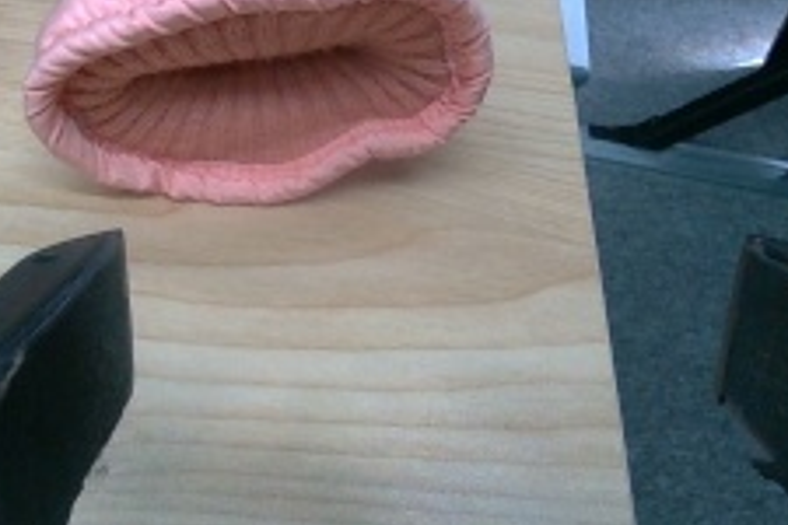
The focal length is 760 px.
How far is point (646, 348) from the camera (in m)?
0.951
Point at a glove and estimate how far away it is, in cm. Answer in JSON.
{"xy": [264, 40], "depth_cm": 15.5}
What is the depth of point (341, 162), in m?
0.177
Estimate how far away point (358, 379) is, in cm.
14.8
